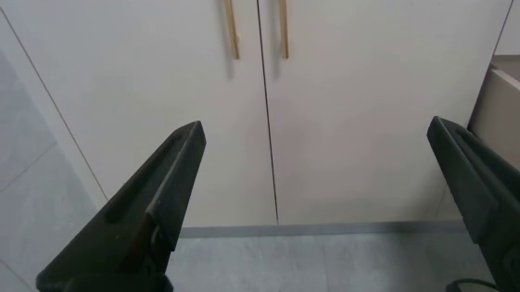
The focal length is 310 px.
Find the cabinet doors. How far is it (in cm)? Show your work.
Location: (372, 82)
Opposite edges: (268, 97), (475, 97)
Size in the image = 475 - 268 = 207 px
Actual size ~ 39.9 cm
Depth = focal length * actual size / size in the image = 310 * 39.9 / 207 = 59.8 cm
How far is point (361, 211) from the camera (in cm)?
77.8
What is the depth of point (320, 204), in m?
0.76
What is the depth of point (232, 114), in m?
0.60
